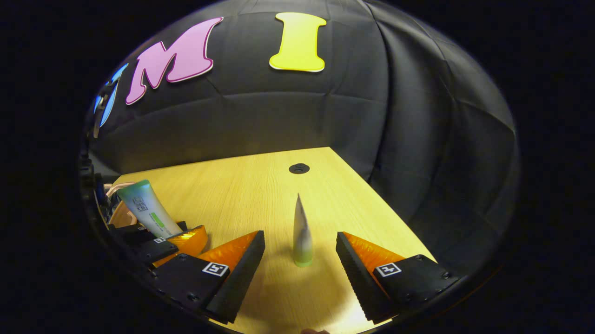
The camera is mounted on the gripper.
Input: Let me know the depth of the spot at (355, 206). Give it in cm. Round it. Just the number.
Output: 26
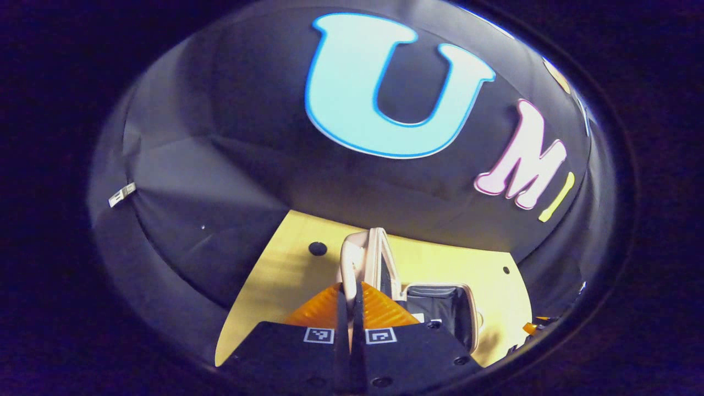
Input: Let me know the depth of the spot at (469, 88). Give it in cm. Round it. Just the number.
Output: 18
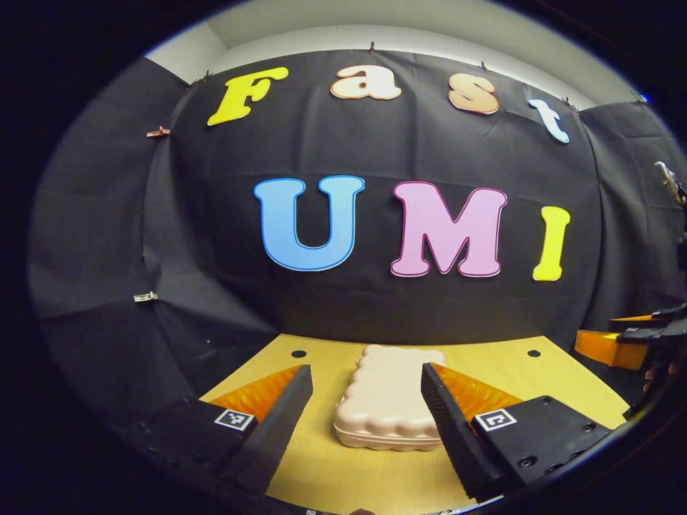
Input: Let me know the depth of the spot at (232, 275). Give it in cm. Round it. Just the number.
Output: 79
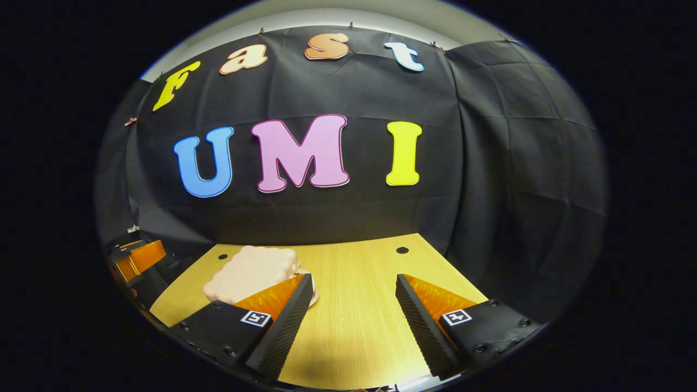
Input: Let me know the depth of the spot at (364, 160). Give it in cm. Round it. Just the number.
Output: 67
